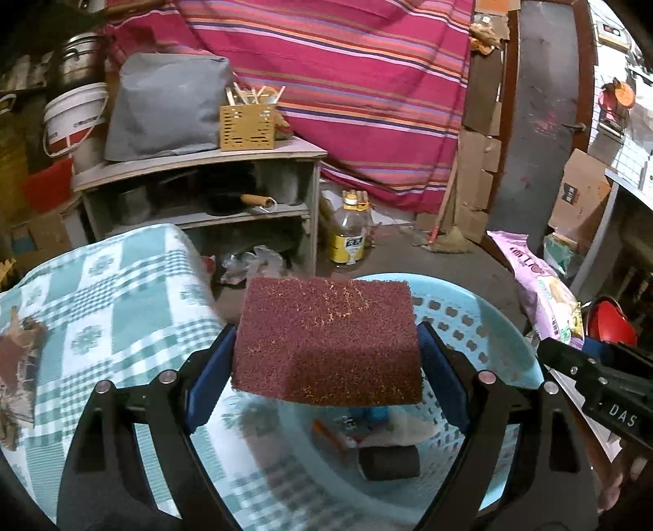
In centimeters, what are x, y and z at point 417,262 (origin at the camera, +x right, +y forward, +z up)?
(47.5, 125.6, -1.4)

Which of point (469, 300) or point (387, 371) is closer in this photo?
point (387, 371)

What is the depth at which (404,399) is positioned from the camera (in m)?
0.09

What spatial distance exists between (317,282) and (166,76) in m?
0.78

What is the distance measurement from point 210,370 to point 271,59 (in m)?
1.04

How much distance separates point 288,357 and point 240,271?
0.83 metres

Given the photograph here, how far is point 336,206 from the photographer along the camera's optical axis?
1183mm

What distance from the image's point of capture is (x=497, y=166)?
119.2 centimetres

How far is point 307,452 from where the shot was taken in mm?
116

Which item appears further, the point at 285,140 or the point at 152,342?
the point at 285,140

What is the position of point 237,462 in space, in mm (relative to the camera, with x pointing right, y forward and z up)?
(-58, 117, -132)

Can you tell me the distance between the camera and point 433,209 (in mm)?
1454

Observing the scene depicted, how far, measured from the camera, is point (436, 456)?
0.805 ft

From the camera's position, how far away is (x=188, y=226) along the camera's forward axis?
690 millimetres

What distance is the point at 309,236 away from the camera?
0.83 m

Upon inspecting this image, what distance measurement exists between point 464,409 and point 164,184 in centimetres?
96.3

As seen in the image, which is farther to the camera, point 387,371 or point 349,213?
point 349,213
